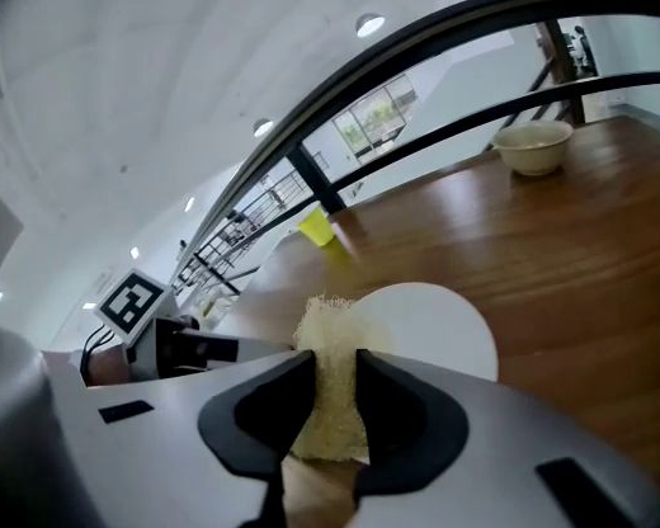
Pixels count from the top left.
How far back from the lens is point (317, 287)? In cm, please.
Maybe 31.1 centimeters.
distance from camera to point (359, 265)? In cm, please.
28.4 centimeters from the camera.
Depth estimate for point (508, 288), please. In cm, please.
It's about 12.6 centimeters away.
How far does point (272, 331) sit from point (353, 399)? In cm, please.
~22.6 centimeters
